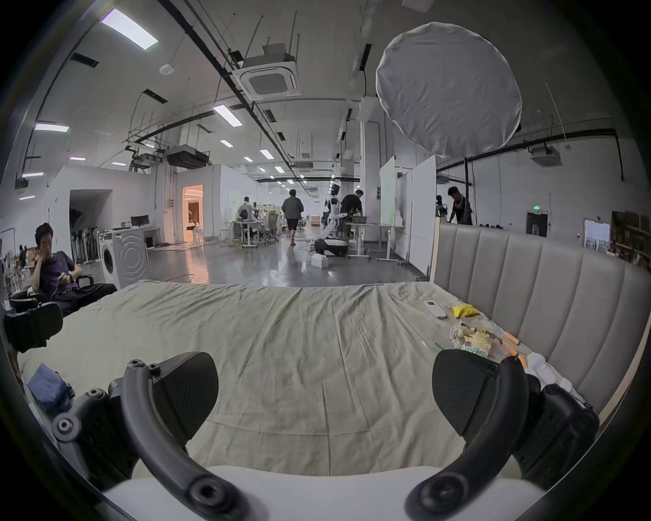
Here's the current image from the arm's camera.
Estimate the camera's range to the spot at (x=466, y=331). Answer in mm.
I'd say 444 mm.
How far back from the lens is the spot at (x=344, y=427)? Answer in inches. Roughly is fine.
11 in or so.
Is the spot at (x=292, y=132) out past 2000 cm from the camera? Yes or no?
No.
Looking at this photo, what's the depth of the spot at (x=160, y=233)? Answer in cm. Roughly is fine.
538 cm.
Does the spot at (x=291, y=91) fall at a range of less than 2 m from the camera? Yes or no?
No.
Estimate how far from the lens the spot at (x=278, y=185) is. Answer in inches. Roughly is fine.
Looks like 279 in.
